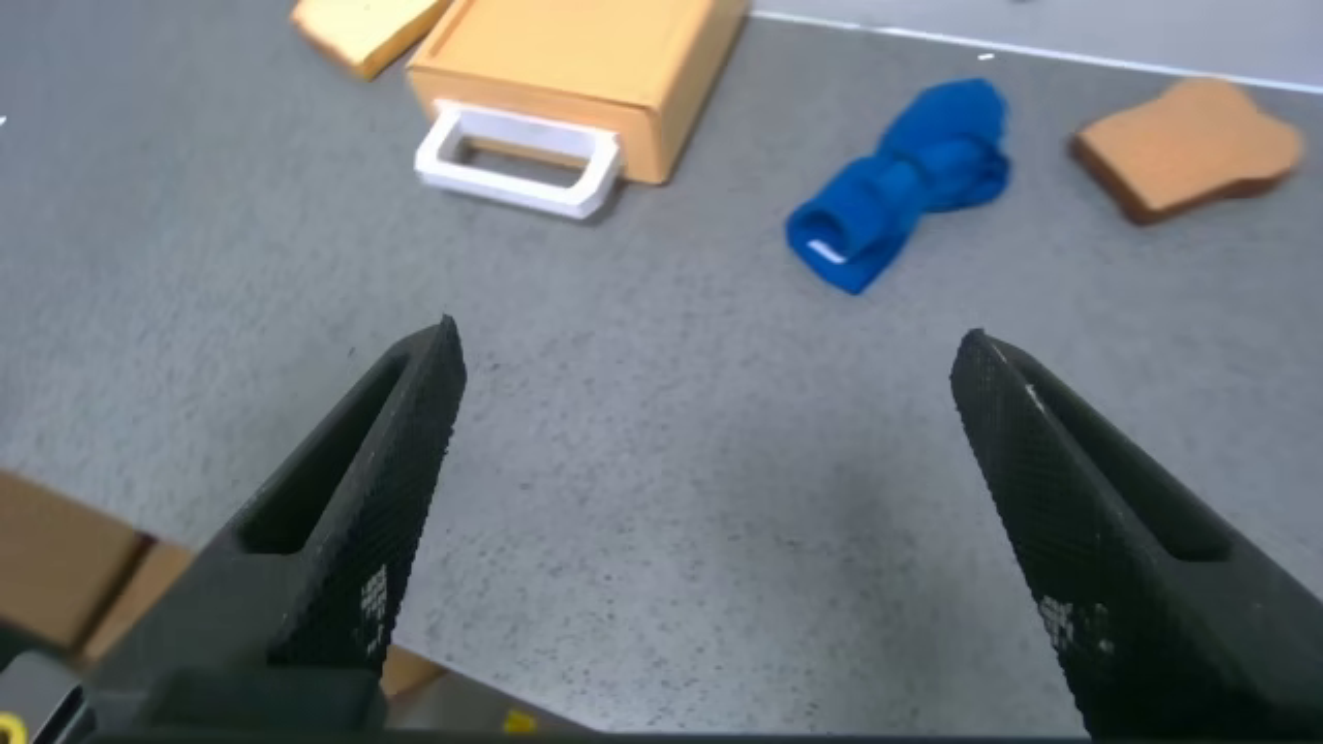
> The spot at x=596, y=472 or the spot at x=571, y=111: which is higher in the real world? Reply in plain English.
Of the spot at x=596, y=472 and the spot at x=571, y=111, the spot at x=571, y=111 is higher.
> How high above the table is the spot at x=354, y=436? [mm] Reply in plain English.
Measured up from the table, the spot at x=354, y=436 is at 305mm.
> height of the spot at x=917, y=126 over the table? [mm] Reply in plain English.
The spot at x=917, y=126 is 46mm above the table.
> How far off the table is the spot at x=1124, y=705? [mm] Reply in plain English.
Measured up from the table, the spot at x=1124, y=705 is at 295mm.
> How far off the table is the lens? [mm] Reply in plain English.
The lens's height over the table is 388mm.
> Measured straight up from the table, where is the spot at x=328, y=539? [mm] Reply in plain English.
Relative to the table, the height of the spot at x=328, y=539 is 316mm.
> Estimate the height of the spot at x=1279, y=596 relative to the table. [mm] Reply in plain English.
Measured up from the table, the spot at x=1279, y=596 is at 308mm.
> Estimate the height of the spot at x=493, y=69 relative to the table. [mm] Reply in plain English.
The spot at x=493, y=69 is 78mm above the table.
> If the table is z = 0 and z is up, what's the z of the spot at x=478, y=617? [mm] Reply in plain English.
Relative to the table, the height of the spot at x=478, y=617 is 0mm.
